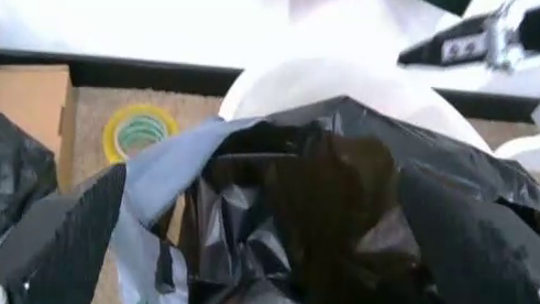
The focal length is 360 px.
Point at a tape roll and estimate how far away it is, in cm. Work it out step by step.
Pixel: (139, 126)
Edge pixels: (103, 145), (165, 111)
Apparent size = √((165 − 103)² + (145 − 111)²) = 71 px
Actual size ≈ 11.3 cm
Depth = focal length × actual size / apparent size = 360 × 11.3 / 71 = 57.3 cm
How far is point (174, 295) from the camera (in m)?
0.241
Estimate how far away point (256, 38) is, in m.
0.657
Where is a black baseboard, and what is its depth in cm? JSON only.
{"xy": [109, 73], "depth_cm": 66.6}
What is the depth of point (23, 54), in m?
0.628
